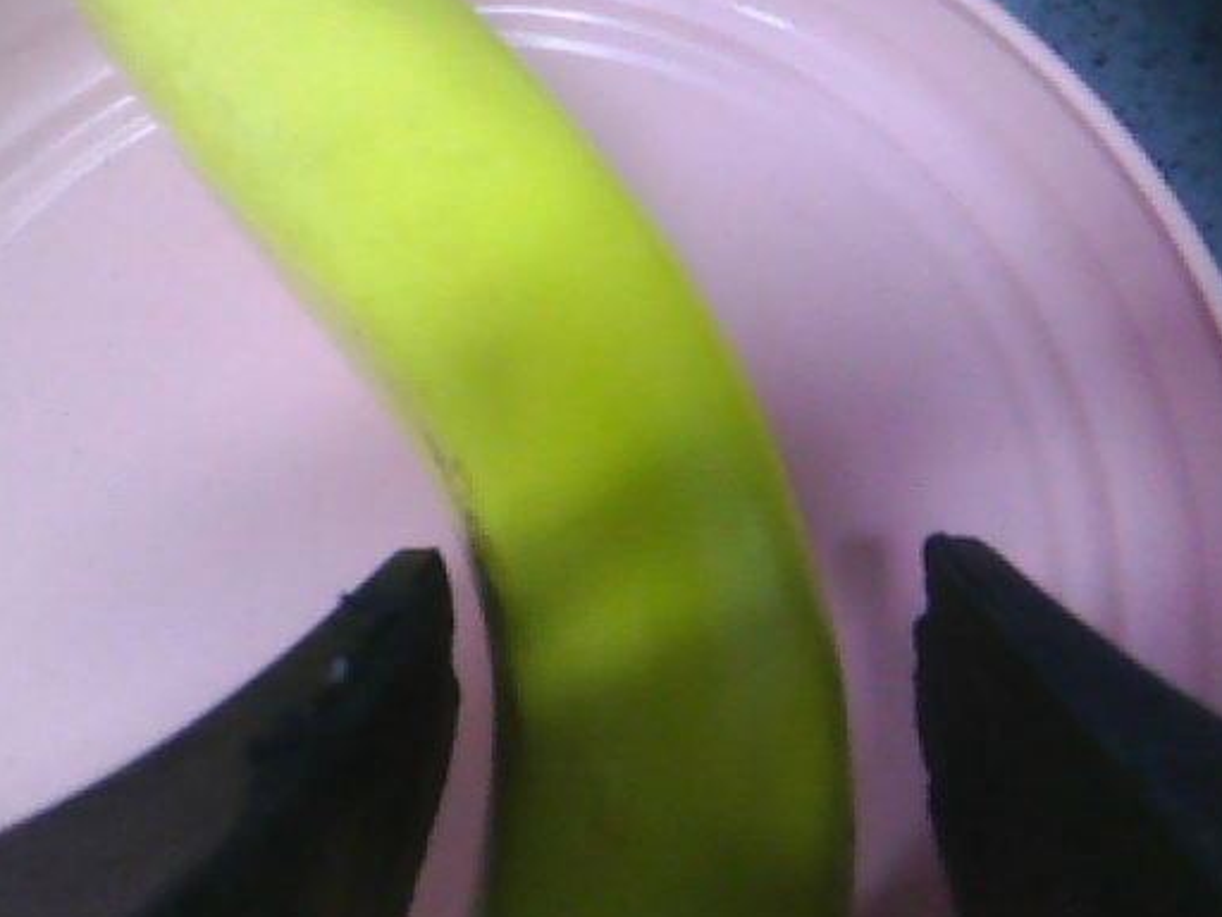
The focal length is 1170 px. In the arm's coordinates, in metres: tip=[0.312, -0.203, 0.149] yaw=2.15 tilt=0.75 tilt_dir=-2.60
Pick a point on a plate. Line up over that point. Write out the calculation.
Plate: pixel (984, 325)
Where the gripper would land: (677, 683)
Gap right in the image ~ 0.042 m
Gap up in the image ~ 0.051 m
Image right, in the arm's axes = (cos(yaw), sin(yaw)) = (cos(2.15), sin(2.15)) = (-0.547, 0.837)
Image up, in the arm's axes = (-sin(yaw), cos(yaw)) = (-0.837, -0.547)
Move = gap right * image right + gap up * image up = 0.042 * (-0.547, 0.837) + 0.051 * (-0.837, -0.547) = (-0.066, 0.007) m
Target = tip + move = (0.312, -0.203) + (-0.066, 0.007) = (0.246, -0.196) m
Distance to move = sqrt((-0.066)**2 + 0.007**2) = 0.066 m
Lined up to begin with (within 0.02 m)? 0.066 >= 0.02, so no
